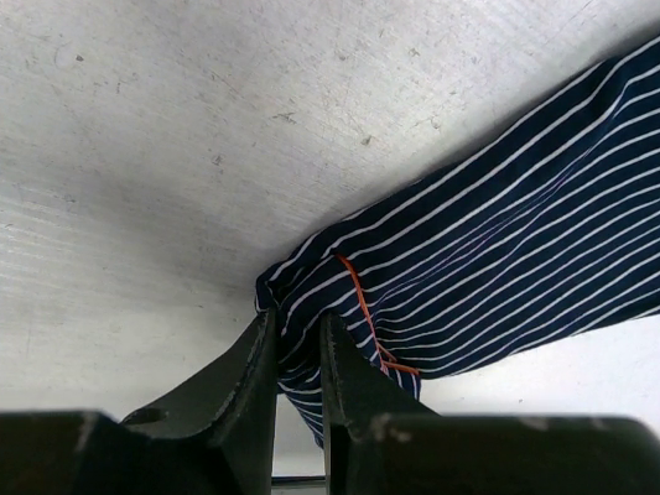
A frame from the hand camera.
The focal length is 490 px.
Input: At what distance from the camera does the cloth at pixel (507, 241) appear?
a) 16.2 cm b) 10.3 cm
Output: a)
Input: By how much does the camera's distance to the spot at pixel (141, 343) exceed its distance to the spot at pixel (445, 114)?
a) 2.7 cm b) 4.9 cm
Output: a)
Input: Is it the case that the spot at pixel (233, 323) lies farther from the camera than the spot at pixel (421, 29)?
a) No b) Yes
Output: b)
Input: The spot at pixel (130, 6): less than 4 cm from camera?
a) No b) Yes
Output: a)
